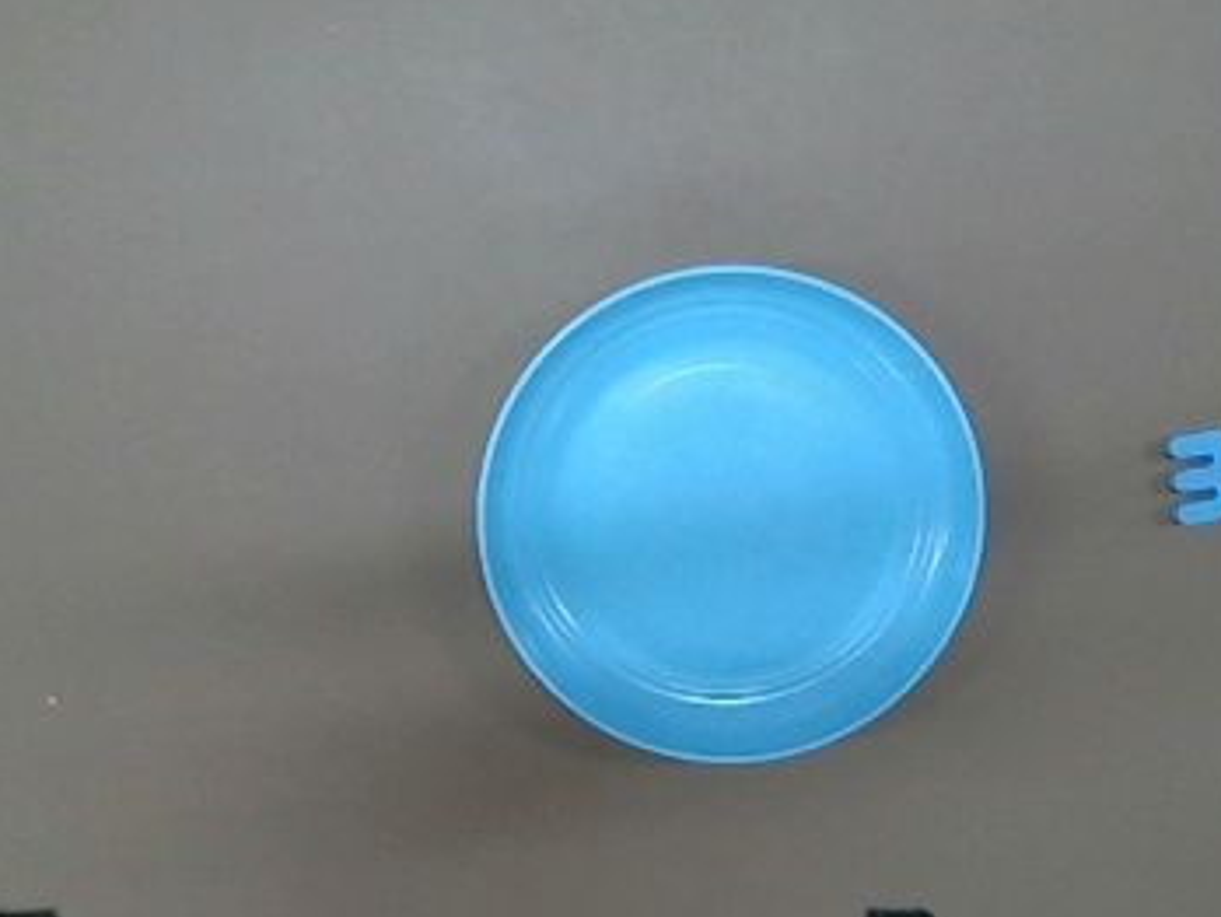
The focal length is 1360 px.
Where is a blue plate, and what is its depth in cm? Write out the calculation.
Position in the image: (732, 484)
Edges: (554, 691), (908, 337)
Apparent span = sqrt((908 - 554)^2 + (691 - 337)^2) = 501 px
Real span ≈ 19.7 cm
Distance from the camera = focal length * real span / apparent span = 1360 * 19.7 / 501 = 53.5 cm
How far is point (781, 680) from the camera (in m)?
0.550
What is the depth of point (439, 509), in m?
0.558
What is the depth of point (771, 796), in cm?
56.6
